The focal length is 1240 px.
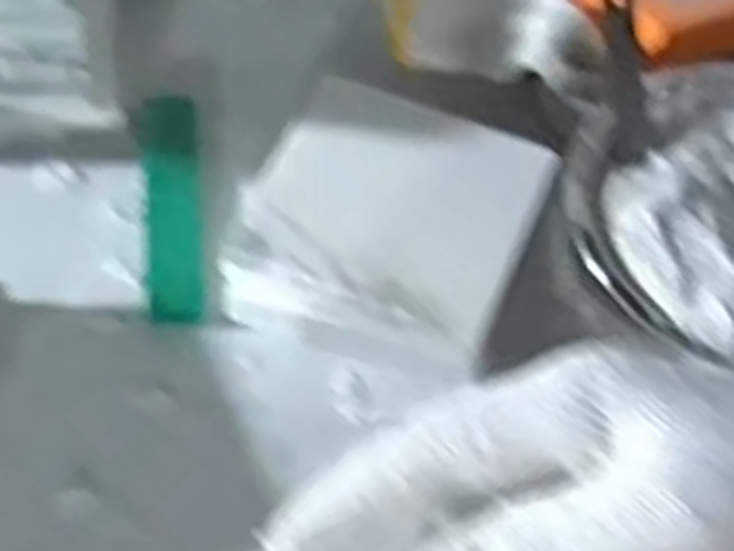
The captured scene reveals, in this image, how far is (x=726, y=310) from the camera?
1.572 feet

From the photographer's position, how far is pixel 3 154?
1.725 ft

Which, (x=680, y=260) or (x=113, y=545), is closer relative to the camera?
(x=113, y=545)

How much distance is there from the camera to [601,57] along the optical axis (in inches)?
21.15

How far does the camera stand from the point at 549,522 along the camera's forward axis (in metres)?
0.302

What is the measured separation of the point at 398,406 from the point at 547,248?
0.095m

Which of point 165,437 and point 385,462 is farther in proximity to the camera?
point 165,437

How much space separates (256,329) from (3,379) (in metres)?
0.102

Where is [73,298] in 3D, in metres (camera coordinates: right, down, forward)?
(-0.118, 0.009, 0.493)

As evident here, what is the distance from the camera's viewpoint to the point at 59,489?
0.445 metres

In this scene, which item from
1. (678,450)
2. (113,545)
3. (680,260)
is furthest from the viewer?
(680,260)

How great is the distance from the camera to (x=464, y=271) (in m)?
0.472

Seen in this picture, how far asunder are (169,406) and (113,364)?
0.094ft

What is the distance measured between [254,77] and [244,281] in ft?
0.589

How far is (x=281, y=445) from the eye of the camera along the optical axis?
1.549 feet

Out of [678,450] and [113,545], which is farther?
[113,545]

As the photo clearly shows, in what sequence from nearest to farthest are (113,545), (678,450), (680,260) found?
(678,450)
(113,545)
(680,260)

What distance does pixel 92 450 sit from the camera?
0.458 meters

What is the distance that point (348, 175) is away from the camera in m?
0.493

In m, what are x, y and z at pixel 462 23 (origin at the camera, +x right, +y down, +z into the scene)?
(0.041, -0.110, 0.556)

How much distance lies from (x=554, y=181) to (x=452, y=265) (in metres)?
0.062

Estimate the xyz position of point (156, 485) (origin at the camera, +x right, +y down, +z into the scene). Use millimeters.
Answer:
(-78, 78, 456)

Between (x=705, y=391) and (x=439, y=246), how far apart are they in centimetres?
17.5
